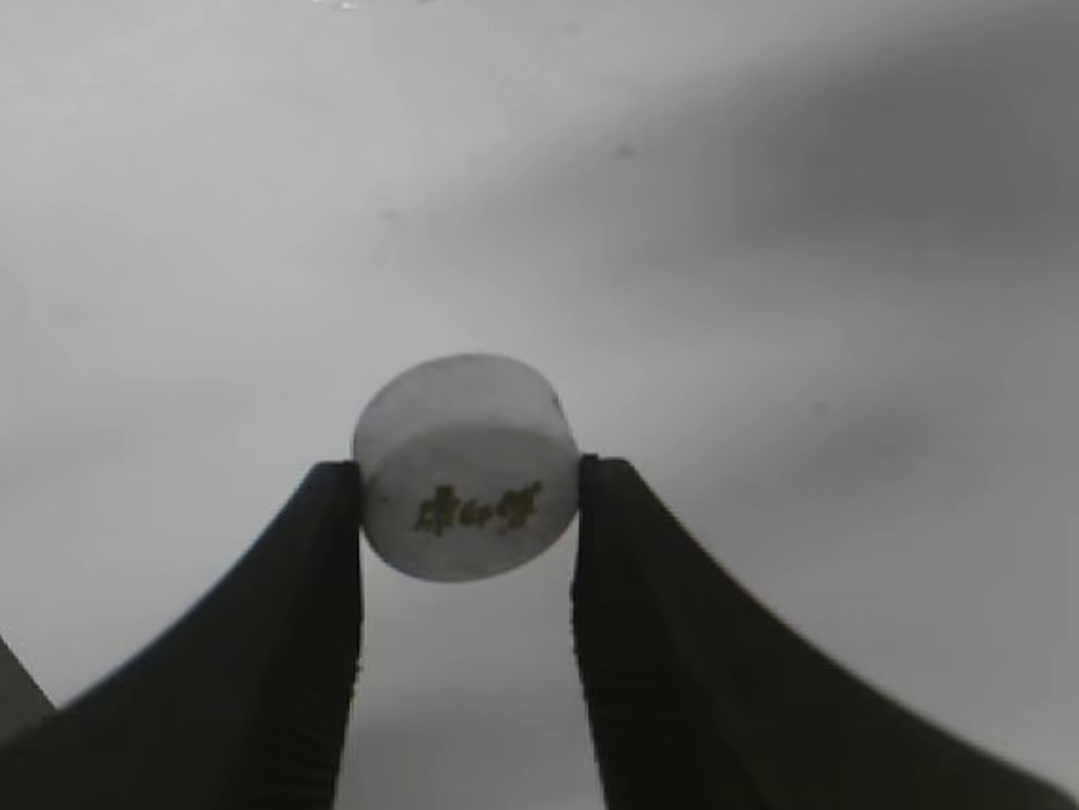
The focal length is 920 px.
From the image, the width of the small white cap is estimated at 3 centimetres.
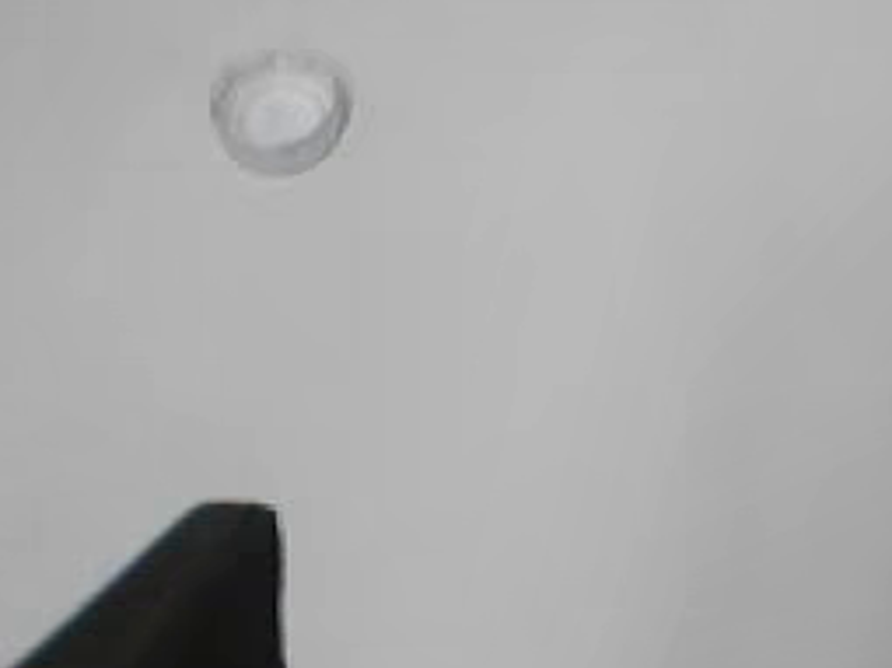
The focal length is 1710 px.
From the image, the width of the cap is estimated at 3 centimetres.
